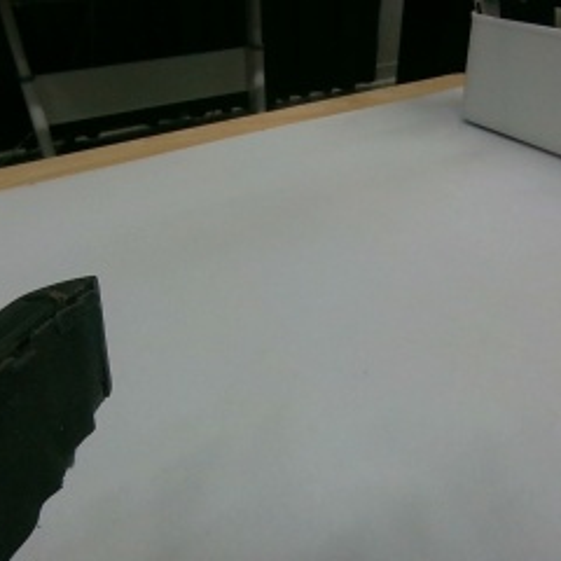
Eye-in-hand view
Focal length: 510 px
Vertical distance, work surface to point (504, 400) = 0.0 cm.
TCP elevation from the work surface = 9.2 cm.
